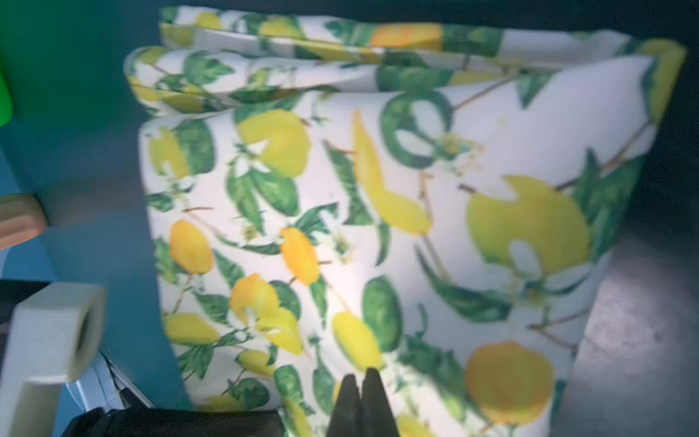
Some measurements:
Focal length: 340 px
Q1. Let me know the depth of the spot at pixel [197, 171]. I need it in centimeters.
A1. 12.9 centimeters

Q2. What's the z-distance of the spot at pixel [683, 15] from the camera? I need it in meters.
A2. 0.066 meters

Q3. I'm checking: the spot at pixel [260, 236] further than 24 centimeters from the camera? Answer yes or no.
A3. No

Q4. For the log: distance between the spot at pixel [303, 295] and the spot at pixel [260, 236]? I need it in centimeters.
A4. 2.6 centimeters

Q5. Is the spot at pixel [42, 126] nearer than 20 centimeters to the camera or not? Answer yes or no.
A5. No

